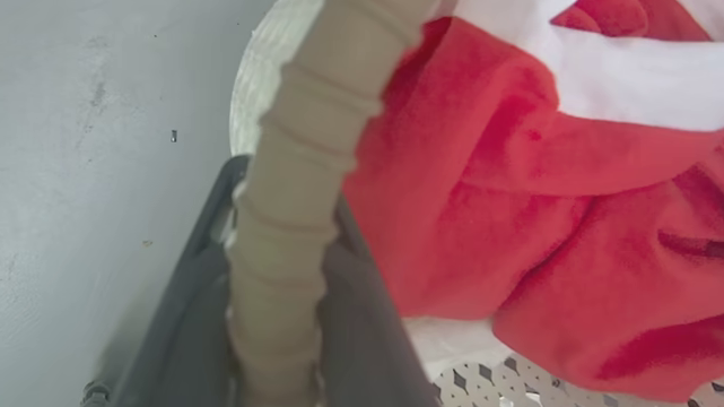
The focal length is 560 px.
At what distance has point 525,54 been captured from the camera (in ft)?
0.495

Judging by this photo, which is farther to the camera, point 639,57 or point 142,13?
point 142,13

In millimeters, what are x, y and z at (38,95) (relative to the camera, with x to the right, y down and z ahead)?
(-263, -86, 415)

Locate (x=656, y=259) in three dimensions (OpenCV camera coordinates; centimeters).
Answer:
(10.1, 1.9, 20.6)

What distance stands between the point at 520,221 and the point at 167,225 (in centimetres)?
35.9

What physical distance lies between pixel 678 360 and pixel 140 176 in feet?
1.285

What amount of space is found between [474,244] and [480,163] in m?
0.034

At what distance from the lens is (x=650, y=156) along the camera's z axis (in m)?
0.188

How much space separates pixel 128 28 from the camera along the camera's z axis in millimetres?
420

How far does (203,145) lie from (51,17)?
16.1cm

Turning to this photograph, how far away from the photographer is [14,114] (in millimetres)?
414

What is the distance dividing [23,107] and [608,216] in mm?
424

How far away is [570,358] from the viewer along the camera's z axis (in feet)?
0.740

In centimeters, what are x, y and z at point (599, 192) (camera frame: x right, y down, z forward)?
(7.6, -0.4, 19.0)

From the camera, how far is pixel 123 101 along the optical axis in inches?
17.16

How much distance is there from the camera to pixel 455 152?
6.23 inches

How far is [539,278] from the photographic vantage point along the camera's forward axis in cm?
21.5

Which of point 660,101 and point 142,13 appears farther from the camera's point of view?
point 142,13

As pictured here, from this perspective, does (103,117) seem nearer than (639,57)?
No

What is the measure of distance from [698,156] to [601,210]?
3.6 centimetres

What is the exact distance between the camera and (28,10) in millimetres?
394
